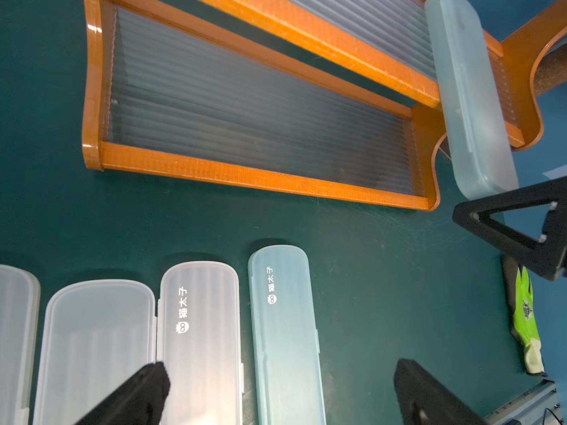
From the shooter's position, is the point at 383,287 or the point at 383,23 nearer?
the point at 383,23

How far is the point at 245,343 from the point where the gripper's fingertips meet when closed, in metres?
0.17

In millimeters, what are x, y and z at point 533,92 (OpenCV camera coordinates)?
(316, -141, 315)

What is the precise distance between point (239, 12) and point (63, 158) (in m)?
0.19

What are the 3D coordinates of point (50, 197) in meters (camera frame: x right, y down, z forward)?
(-0.196, -0.011, 0.199)

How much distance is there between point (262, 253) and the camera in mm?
262

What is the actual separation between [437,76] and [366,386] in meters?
0.34

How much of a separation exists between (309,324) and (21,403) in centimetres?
23.9

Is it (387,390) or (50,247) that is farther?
(387,390)

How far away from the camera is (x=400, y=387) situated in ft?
0.27

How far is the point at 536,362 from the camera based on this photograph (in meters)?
0.48

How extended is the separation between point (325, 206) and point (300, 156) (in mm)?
73

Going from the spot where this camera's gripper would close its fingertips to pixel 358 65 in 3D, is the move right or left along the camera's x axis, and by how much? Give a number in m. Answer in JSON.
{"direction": "right", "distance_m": 0.057}

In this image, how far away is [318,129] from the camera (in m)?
0.35

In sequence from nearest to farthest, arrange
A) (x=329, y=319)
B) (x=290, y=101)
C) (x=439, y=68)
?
(x=439, y=68), (x=329, y=319), (x=290, y=101)

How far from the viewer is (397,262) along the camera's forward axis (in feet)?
1.25

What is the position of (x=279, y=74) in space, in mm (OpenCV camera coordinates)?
(-6, -174, 337)

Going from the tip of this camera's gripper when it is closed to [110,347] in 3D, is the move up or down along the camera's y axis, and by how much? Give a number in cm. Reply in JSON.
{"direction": "down", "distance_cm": 4.4}

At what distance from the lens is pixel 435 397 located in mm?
66

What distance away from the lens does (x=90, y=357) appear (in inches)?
6.92

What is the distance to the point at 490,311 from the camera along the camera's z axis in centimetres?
47.9

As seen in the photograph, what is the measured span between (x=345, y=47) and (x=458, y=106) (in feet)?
0.39

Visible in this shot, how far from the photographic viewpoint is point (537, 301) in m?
0.55

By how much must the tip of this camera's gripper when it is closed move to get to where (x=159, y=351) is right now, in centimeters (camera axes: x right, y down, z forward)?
(-10.5, 5.4, 10.4)

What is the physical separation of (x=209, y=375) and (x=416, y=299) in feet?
1.09

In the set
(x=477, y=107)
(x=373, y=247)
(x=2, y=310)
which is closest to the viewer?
(x=2, y=310)
